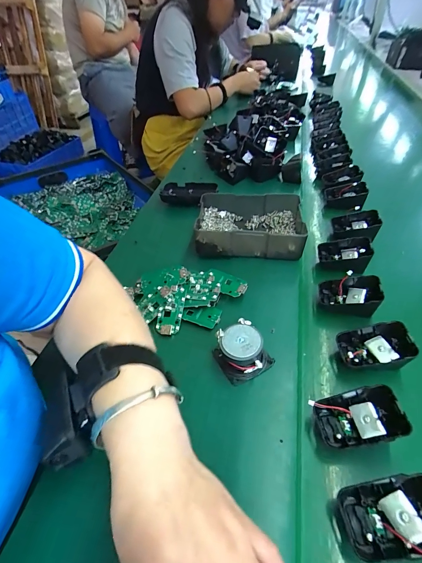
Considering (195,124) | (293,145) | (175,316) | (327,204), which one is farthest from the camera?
(195,124)

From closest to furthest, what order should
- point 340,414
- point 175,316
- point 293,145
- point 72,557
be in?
point 72,557
point 340,414
point 175,316
point 293,145

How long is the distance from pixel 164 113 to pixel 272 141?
64.4 centimetres

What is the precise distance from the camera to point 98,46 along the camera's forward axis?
1523 millimetres

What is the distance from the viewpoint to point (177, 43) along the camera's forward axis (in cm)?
94.3

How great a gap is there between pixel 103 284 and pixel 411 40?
180.5 cm

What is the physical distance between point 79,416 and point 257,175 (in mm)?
540

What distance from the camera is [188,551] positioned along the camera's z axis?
148 mm

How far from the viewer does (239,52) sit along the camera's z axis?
179.7 centimetres

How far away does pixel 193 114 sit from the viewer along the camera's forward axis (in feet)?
3.490

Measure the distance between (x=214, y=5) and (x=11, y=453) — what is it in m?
1.359

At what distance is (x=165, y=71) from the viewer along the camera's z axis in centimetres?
98.9

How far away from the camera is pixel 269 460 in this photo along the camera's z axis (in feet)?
0.833

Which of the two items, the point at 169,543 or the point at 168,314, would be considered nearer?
the point at 169,543

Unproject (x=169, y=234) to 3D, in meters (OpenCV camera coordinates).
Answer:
(-0.087, -0.098, 0.613)

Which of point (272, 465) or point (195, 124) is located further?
point (195, 124)

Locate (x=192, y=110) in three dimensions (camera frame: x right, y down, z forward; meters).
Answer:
(-0.066, -0.603, 1.037)

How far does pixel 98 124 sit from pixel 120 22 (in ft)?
1.846

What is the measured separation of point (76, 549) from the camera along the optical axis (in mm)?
215

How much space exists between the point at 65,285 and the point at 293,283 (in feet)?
0.947

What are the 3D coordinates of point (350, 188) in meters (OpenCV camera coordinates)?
(0.245, -0.163, 0.515)

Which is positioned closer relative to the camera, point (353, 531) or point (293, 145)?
point (353, 531)

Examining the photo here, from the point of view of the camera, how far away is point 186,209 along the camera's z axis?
0.564 metres
